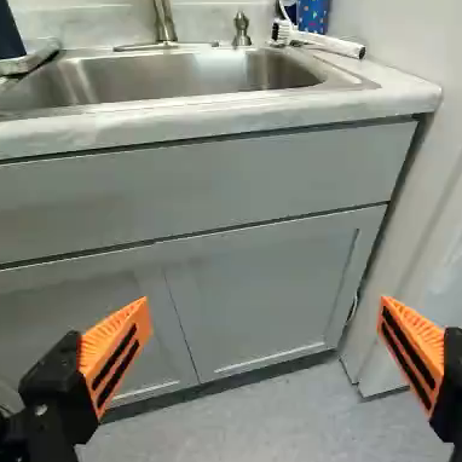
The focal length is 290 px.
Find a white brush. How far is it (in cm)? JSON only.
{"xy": [287, 34], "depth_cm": 66.6}
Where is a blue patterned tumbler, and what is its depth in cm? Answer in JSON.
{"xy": [313, 7], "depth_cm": 61.7}
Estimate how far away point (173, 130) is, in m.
0.34
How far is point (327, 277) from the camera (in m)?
0.55
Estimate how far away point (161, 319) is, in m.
0.50
